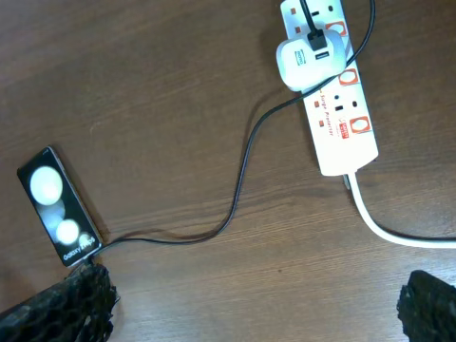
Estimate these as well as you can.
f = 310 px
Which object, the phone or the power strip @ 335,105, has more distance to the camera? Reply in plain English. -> The more distant is the phone.
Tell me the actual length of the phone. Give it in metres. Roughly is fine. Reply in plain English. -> 0.16m or so.
